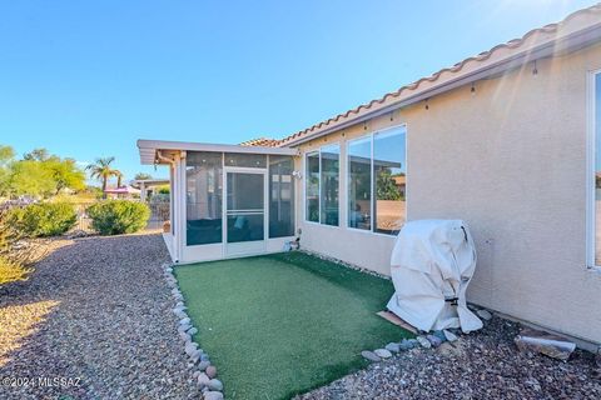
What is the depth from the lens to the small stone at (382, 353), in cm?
326.6
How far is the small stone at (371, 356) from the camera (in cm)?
319.9
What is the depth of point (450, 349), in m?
3.36
